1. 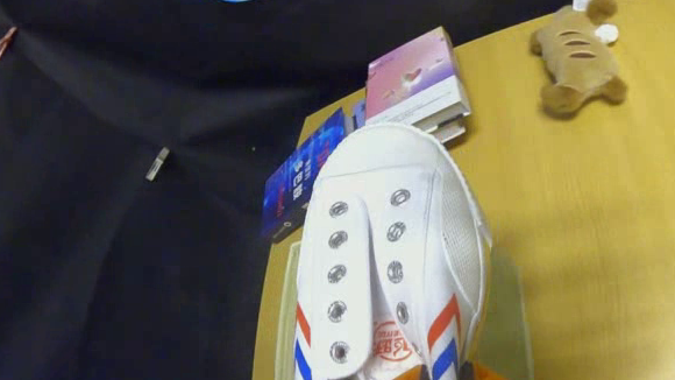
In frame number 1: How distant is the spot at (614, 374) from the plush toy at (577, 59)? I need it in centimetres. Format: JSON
{"value_cm": 44}
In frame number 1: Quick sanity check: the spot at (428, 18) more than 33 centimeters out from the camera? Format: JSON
{"value": true}
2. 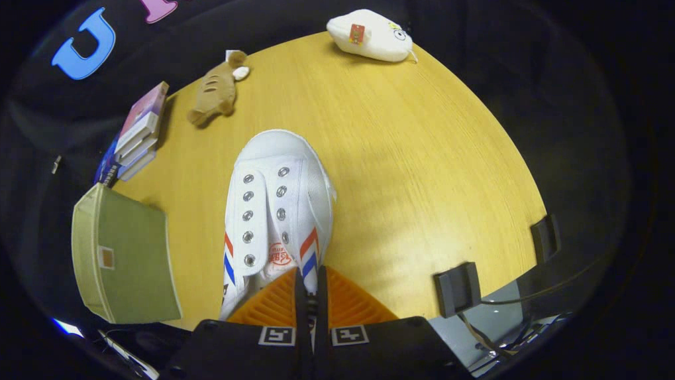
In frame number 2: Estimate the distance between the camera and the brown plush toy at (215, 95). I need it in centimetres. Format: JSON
{"value_cm": 38}
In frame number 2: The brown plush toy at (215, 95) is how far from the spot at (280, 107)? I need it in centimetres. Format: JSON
{"value_cm": 16}
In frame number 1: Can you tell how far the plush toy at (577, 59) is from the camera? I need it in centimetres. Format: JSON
{"value_cm": 40}
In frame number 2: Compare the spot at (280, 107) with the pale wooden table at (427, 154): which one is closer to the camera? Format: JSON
{"value": "pale wooden table at (427, 154)"}
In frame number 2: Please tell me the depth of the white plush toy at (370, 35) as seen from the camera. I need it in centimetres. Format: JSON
{"value_cm": 31}
